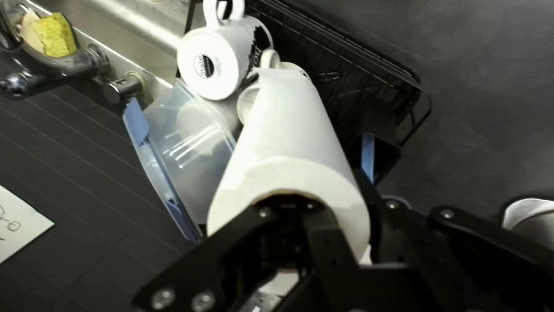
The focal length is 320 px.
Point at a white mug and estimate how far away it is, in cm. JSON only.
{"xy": [222, 48], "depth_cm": 35.7}
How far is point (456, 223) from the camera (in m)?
0.114
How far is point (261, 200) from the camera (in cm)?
12.5
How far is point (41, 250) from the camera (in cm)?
47.5
